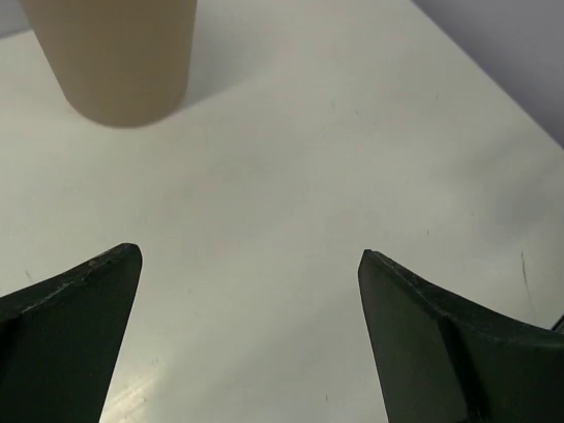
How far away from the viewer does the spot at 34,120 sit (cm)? 47.1 centimeters
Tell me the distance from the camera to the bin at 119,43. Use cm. 36.0 centimeters
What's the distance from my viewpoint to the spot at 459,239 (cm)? 53.7 centimeters
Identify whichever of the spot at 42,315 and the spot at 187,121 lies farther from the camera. The spot at 187,121
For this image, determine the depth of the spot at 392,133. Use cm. 58.8 centimeters
